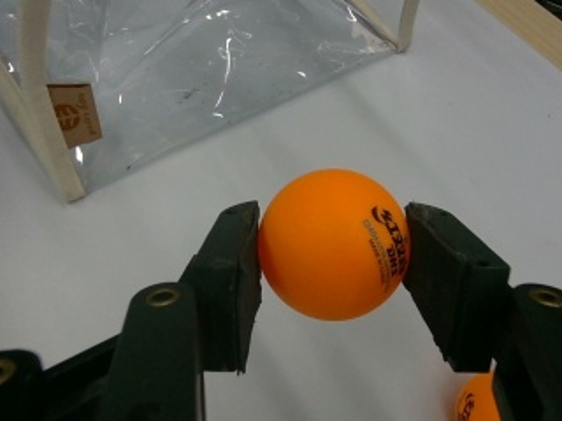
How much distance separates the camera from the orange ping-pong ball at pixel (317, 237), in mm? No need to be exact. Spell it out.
Seventy-three millimetres.
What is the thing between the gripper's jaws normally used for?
Playing table tennis
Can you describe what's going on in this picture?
A black gripper is holding a bright orange ball with dark printing on it above a white surface. Part of another orange ball shows at the lower right. Behind them is a clear plastic item with cream-colored edging and a small brown tag.
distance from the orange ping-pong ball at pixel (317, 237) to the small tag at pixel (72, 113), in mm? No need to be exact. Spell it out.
One hundred fifty-nine millimetres.
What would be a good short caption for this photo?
A black gripper holds an orange ball over a white surface.
